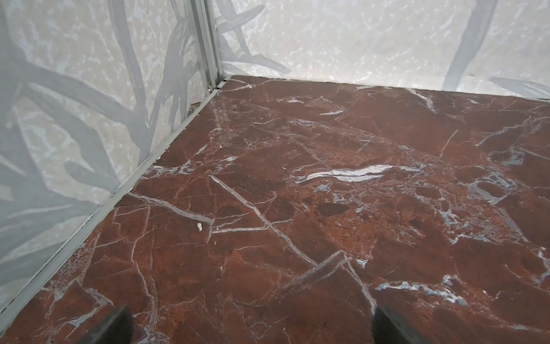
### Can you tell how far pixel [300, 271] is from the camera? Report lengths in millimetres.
188 mm.

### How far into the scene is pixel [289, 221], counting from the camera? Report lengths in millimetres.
220 mm.

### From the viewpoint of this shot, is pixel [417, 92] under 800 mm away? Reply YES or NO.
YES.

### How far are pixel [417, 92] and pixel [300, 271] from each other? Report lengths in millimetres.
301 mm.

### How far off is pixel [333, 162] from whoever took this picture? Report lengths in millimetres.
272 mm.

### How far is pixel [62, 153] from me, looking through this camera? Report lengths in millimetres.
250 mm.

